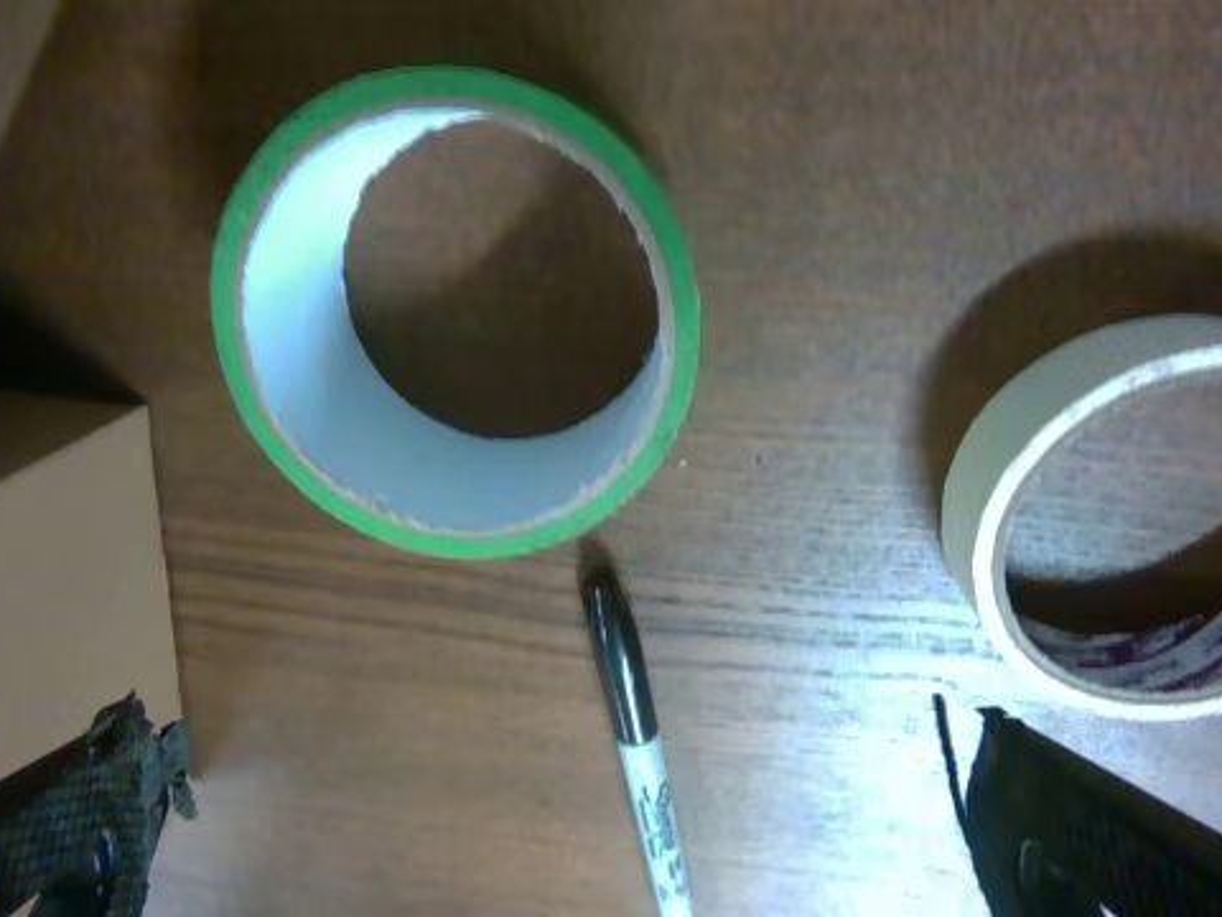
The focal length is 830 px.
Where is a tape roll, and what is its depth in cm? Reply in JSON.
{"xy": [449, 492], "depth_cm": 17.9}
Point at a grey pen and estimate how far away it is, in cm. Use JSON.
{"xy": [617, 648], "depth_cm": 21.8}
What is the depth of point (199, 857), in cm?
28.2
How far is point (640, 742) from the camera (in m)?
0.23
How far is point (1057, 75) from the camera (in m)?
0.17
